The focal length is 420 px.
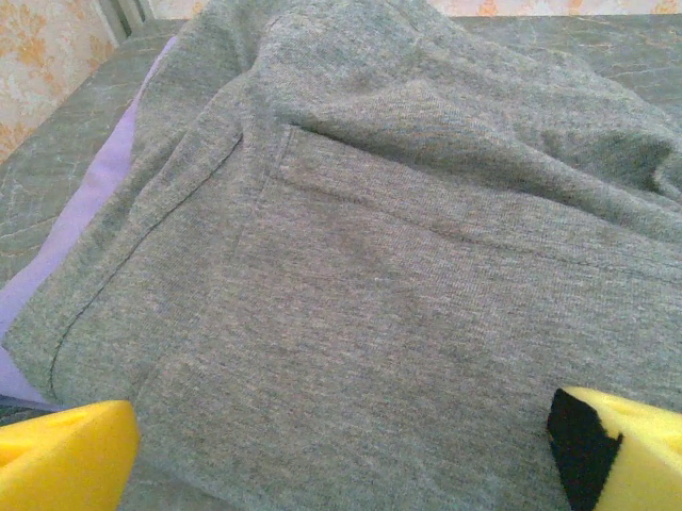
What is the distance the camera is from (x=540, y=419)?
0.333 ft

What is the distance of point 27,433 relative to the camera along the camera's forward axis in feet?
0.247

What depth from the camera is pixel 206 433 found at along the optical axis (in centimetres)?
11.4

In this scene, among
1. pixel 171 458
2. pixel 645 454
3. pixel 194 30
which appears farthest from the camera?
pixel 194 30

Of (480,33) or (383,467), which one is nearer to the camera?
(383,467)

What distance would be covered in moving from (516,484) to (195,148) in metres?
0.162

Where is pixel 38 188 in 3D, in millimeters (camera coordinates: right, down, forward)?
(-188, -43, 263)

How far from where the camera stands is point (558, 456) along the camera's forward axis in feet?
0.298

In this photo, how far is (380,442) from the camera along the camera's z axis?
4.18 inches

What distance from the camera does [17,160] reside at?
0.287 meters

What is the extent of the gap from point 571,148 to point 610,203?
0.031m

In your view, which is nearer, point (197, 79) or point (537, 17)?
point (197, 79)

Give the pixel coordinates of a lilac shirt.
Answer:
[80, 218]

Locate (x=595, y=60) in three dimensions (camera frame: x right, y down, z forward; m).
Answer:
(0.188, -0.142, 0.301)

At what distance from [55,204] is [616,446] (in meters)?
0.290

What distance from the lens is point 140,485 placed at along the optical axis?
0.491ft

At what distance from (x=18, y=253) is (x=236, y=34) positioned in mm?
170

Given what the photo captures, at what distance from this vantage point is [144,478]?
0.497ft
